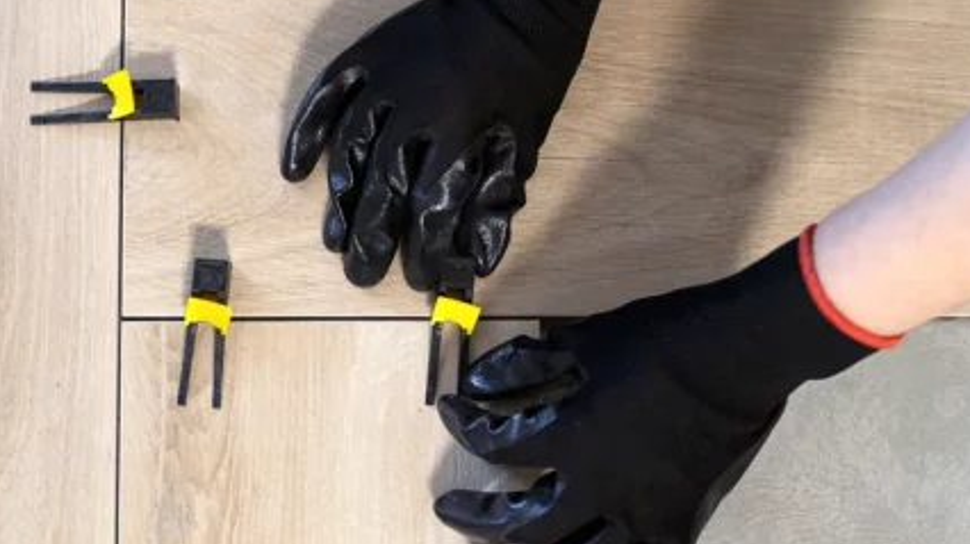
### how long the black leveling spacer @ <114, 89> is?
7.1cm

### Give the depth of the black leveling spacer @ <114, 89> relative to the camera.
85.4cm

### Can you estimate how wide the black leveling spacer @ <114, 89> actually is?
2.2cm

